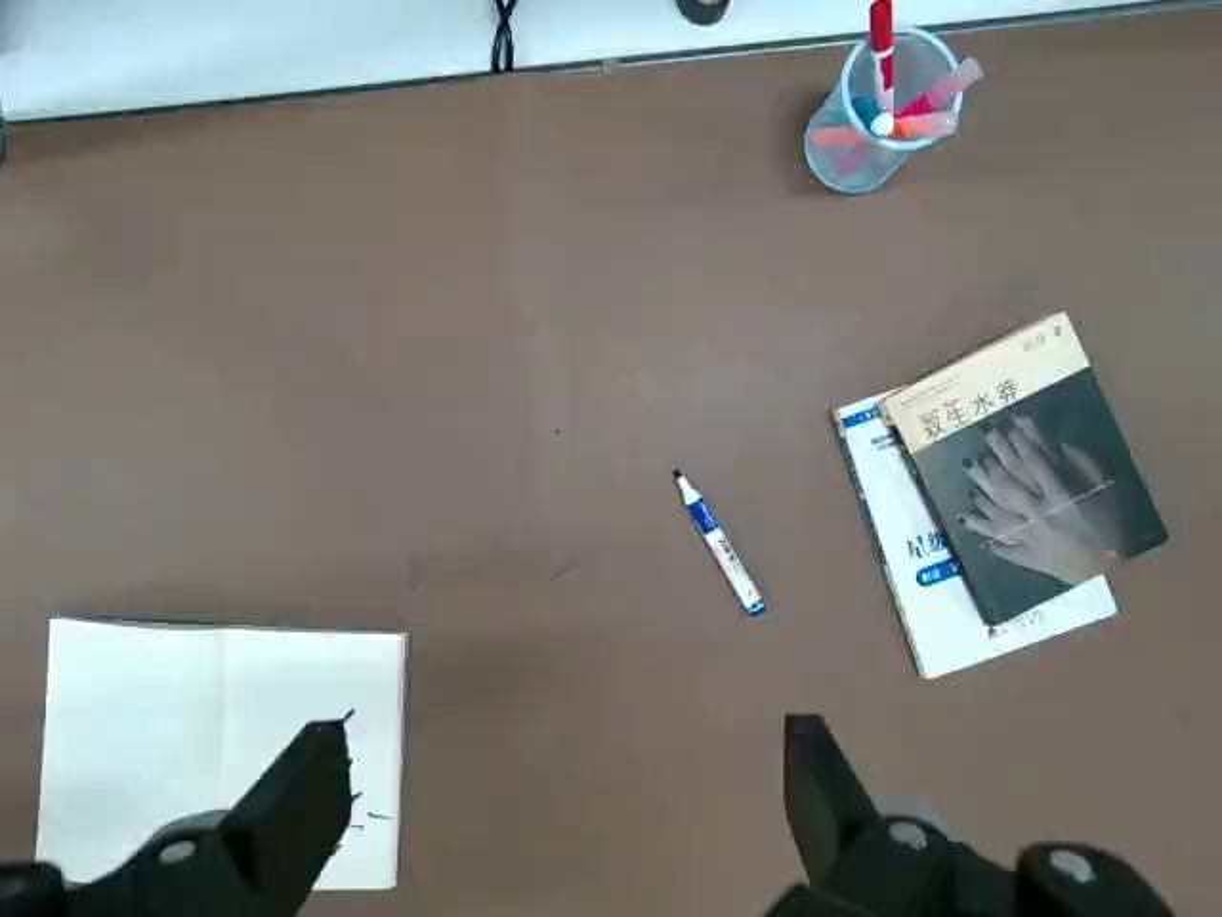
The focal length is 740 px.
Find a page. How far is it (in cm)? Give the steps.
Location: (134, 692)
Edges: (44, 749), (220, 759)
Size in pixels = sqrt((220 - 44)**2 + (759 - 749)**2) = 176 px
Real size ~ 14.3 cm
Depth = focal length * real size / size in pixels = 740 * 14.3 / 176 = 60.1 cm
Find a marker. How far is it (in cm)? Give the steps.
Location: (753, 602)
Edges: (675, 468), (759, 614)
Size in pixels = sqrt((759 - 675)**2 + (614 - 468)**2) = 168 px
Real size ~ 14.0 cm
Depth = focal length * real size / size in pixels = 740 * 14.0 / 168 = 61.7 cm
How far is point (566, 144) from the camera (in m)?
0.625
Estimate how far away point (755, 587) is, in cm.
62.2
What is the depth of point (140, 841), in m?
0.598
